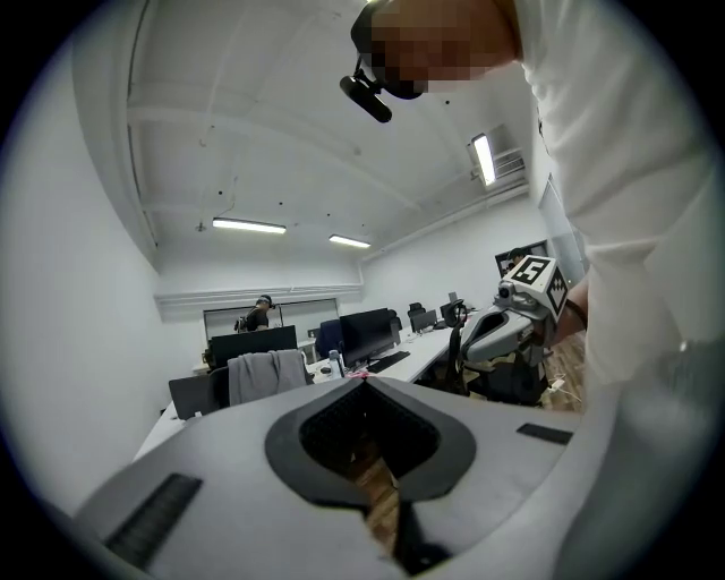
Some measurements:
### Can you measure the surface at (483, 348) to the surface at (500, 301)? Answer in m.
0.084

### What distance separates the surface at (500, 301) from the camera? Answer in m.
0.202

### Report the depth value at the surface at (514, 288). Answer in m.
0.184

